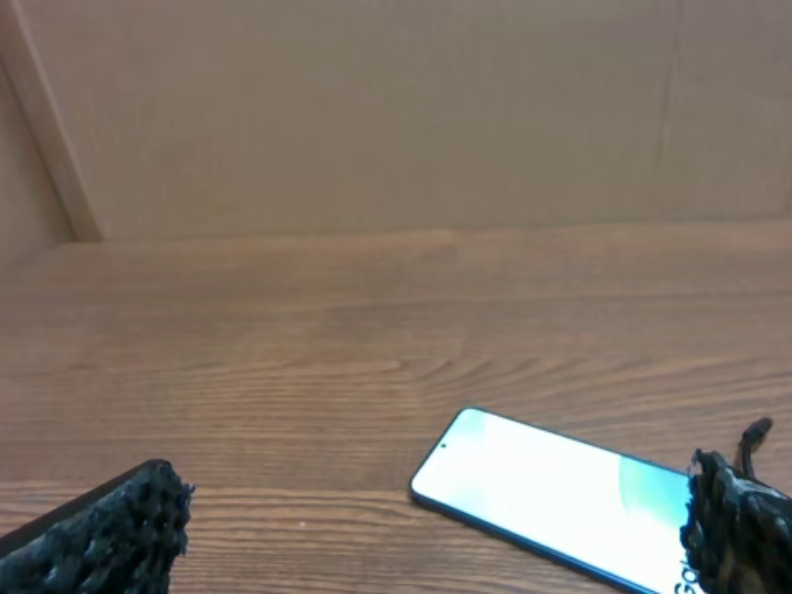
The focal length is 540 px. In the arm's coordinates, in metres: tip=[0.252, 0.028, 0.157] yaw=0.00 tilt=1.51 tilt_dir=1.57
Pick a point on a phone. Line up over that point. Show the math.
Phone: at (584, 504)
Where the gripper would land: below the image
Error right in the image ≈ 0.067 m
Error up in the image ≈ 0.121 m
Image right, in the arm's axes = (cos(yaw), sin(yaw)) = (cos(0.00), sin(0.00)) = (1.000, 0.000)
Image up, in the arm's axes = (-sin(yaw), cos(yaw)) = (0.000, 1.000)
Move = error right · image right + error up · image up = 0.067 · (1.000, 0.000) + 0.121 · (0.000, 1.000) = (0.067, 0.121) m
New position = tip + move = (0.252, 0.028) + (0.067, 0.121) = (0.319, 0.149) m
Length of the move = √(0.067² + 0.121²) = 0.138 m
Already lined up (within 0.02 m)? 0.138 ≥ 0.02, so no
